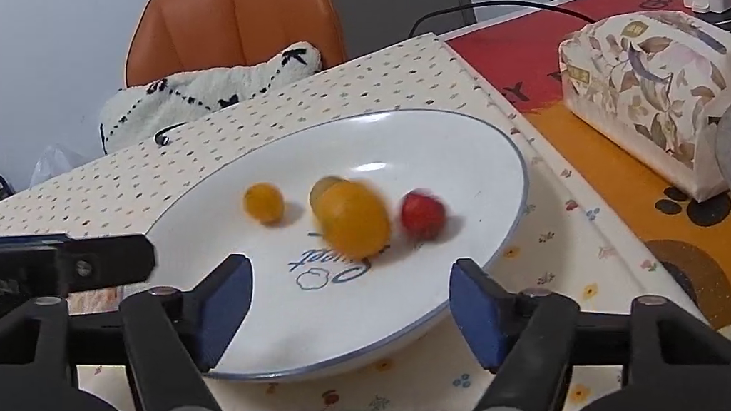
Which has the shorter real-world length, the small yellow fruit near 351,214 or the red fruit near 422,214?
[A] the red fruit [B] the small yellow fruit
A
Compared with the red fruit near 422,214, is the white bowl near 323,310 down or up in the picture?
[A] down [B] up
A
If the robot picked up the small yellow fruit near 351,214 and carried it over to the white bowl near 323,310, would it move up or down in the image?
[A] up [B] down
B
